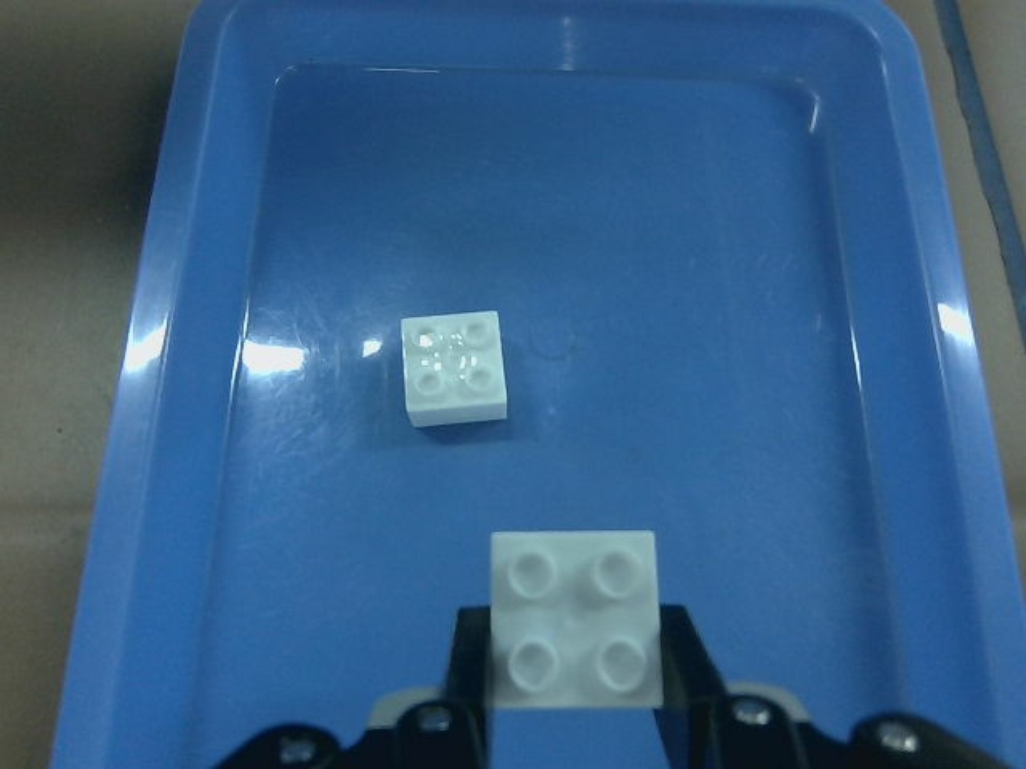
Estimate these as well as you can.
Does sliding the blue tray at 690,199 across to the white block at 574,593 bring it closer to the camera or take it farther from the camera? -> Closer
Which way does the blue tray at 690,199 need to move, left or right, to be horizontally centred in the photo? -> Left
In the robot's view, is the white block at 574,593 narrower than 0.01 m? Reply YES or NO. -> NO
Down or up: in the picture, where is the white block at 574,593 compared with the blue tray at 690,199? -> Down
